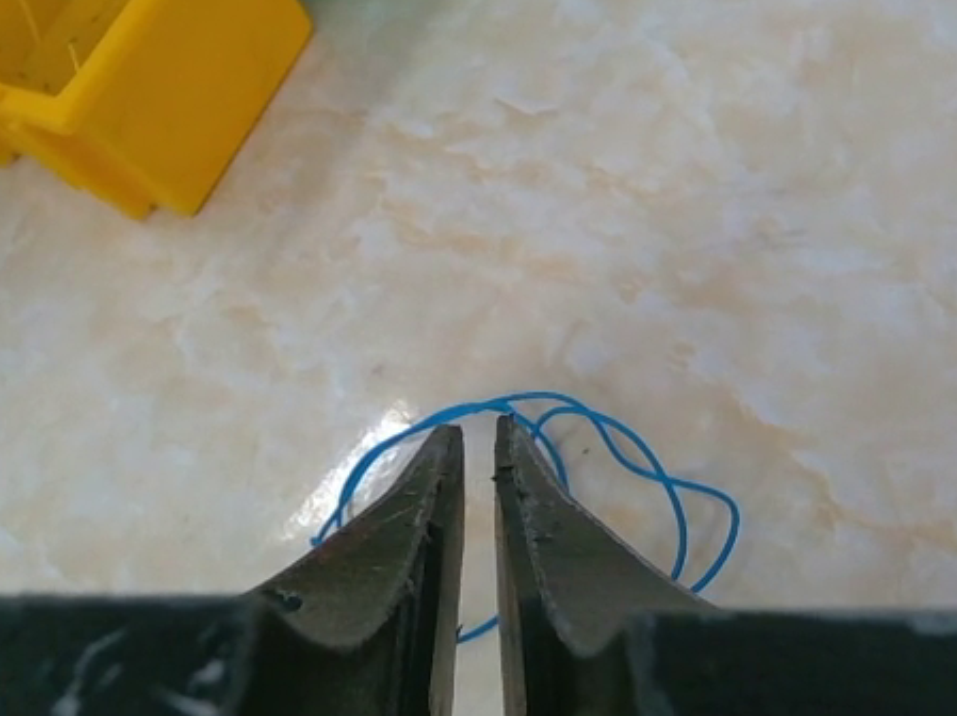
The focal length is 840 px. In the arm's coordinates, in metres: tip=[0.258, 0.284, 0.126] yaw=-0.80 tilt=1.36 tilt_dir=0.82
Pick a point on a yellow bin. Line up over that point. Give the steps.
Yellow bin: pixel (120, 33)
Spot straight below the gripper: (575, 568)
Gap right in the picture ≈ -0.132 m
Gap up in the picture ≈ 0.163 m
Picture right, in the arm's axes = (cos(yaw), sin(yaw)) = (cos(-0.80), sin(-0.80)) = (0.697, -0.717)
Picture up, in the arm's axes = (-sin(yaw), cos(yaw)) = (0.717, 0.697)
Move = gap right * picture right + gap up * picture up = -0.132 * (0.697, -0.717) + 0.163 * (0.717, 0.697) = (0.025, 0.208) m
Goal = tip + move = (0.258, 0.284) + (0.025, 0.208) = (0.283, 0.492) m
Length of the move = sqrt(0.025^2 + 0.208^2) = 0.209 m
Already lined up (within 0.02 m)? 0.209 >= 0.02, so no
